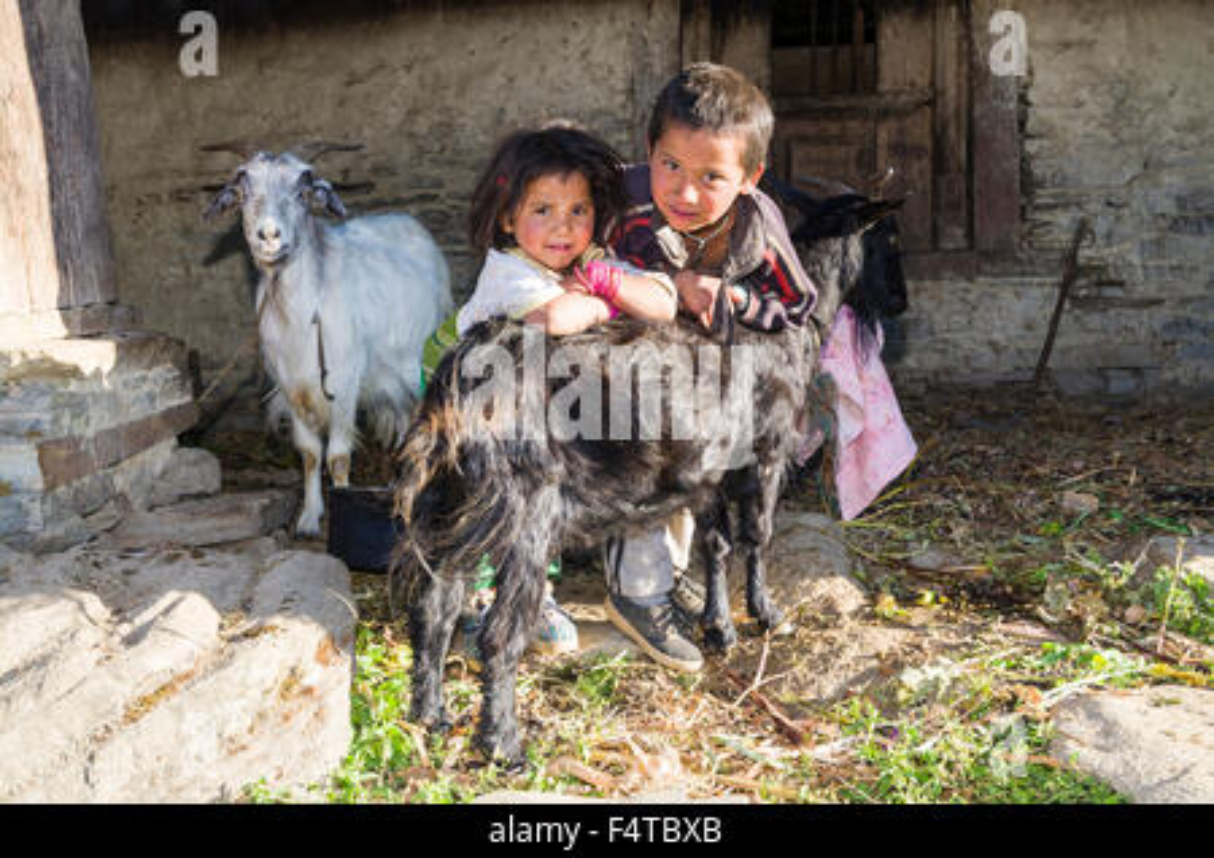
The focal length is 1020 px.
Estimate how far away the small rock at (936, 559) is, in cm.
416.8
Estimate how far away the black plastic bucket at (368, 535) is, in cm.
380.5
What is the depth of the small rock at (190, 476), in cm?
448.4
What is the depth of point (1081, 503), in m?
4.602
